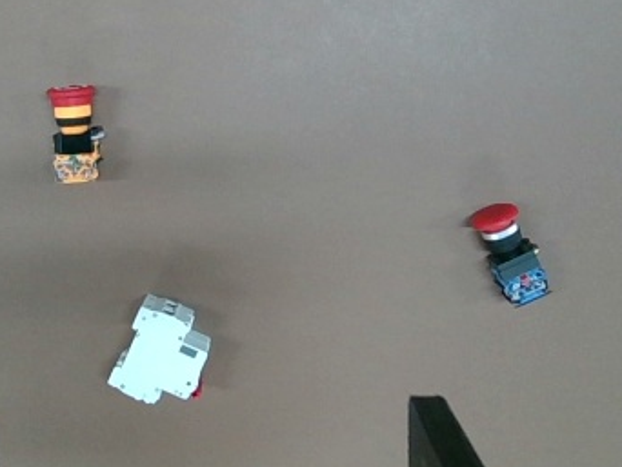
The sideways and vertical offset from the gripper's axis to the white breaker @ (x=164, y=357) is 0.053 metres to the left and 0.151 metres down.
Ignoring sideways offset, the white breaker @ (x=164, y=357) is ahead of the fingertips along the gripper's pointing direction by 0.393 metres.
